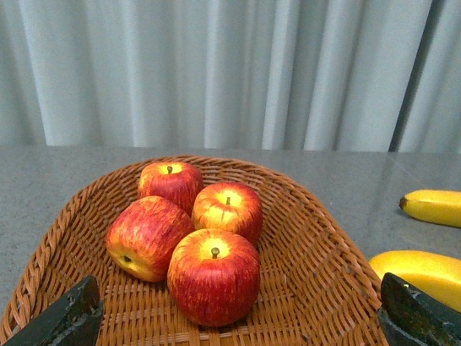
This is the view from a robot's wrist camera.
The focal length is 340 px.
**Does `assert z(the banana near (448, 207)) <= z(the table apple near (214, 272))` pass, with z the distance along the camera's optical axis?**
No.

**If you ran a tape measure from the lens to each object, which of the table apple or the banana would give the smaller reading?**
The table apple.

**Which side of the table apple is the banana on, left or right?**
Right.

**From the camera's view, which side of the table apple faces away from the banana, right or left, so a sideways reach there won't hit the banana?**
Left.

